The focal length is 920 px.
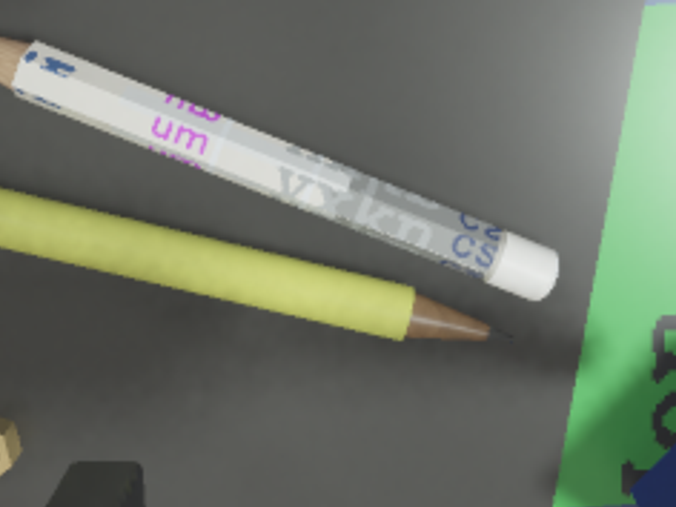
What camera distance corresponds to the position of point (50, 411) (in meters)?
0.16

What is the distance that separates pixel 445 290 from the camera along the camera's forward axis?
15.2 cm

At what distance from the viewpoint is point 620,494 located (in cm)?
16.5

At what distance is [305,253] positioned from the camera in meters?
0.15

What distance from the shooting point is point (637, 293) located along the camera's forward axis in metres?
0.15

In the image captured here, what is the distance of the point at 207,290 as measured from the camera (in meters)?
0.14
